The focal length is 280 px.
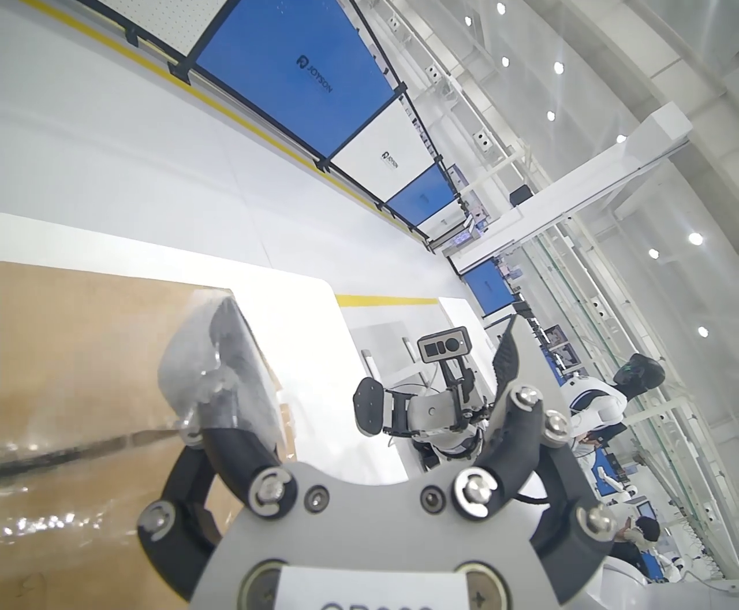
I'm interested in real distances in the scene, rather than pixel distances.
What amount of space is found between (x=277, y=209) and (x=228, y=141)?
1.746 feet

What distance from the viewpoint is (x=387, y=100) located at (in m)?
2.519

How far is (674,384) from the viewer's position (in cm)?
580.7

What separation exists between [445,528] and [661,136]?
757.0cm

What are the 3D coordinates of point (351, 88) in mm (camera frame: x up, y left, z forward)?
(1840, 209, 2277)

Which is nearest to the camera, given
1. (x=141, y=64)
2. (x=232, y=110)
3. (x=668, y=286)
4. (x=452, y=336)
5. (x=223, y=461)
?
(x=223, y=461)

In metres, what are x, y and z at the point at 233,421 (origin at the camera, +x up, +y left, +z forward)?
(-0.029, 0.036, 0.068)

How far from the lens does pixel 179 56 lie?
1.561 metres

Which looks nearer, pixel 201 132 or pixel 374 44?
pixel 201 132

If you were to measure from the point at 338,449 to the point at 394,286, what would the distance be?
2623mm

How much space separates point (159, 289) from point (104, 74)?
178.7 cm

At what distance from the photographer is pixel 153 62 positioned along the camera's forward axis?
1467 millimetres

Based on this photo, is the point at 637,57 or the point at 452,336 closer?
the point at 452,336

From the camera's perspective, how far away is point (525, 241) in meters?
6.443

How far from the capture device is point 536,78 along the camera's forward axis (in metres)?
5.926

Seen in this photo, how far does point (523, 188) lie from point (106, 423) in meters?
7.595

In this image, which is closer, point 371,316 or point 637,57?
point 371,316

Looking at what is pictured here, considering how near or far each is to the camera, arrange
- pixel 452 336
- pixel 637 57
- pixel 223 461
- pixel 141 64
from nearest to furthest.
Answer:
pixel 223 461 < pixel 452 336 < pixel 141 64 < pixel 637 57

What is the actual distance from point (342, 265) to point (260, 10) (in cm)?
169.9

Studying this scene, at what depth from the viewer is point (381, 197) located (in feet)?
12.640

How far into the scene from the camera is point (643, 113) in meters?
5.013

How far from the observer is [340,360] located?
2.072 ft

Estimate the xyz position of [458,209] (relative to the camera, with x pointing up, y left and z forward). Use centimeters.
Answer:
(188.5, -162.7, 541.0)
